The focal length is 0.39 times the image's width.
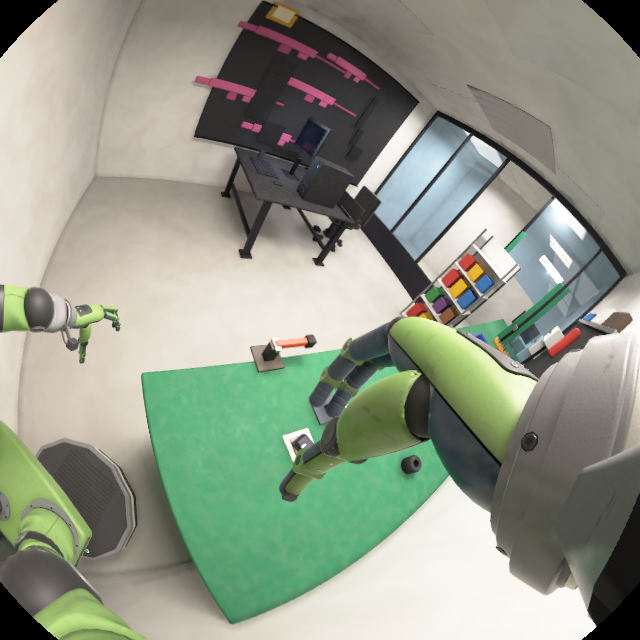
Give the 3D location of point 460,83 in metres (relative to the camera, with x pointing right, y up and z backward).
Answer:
(1.603, 2.698, -1.582)

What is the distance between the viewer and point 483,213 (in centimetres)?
461.7

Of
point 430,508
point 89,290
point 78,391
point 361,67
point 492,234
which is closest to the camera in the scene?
point 430,508

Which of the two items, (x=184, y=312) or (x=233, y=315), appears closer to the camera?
(x=184, y=312)

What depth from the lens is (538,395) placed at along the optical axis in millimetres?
39

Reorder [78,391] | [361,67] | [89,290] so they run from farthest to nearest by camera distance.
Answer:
[361,67]
[89,290]
[78,391]

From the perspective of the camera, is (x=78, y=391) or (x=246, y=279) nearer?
(x=78, y=391)

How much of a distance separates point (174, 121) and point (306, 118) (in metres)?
1.80

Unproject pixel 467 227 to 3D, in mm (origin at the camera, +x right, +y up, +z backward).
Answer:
(3559, 2232, -5001)

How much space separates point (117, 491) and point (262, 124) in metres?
3.91

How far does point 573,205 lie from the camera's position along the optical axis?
1.77m

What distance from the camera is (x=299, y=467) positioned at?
129 mm

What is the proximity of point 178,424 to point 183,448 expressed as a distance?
0.246 ft

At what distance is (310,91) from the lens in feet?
7.62

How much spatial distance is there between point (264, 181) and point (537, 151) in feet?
10.48

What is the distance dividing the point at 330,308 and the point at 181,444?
225.4cm

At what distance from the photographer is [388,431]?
77mm

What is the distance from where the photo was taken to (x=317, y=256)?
3.27 meters

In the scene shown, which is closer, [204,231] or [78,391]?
[78,391]

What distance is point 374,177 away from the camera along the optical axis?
417.1cm

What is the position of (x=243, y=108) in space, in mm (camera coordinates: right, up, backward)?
(-973, 2689, -2258)

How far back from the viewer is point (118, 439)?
3.295 feet

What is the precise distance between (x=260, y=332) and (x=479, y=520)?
1.93m
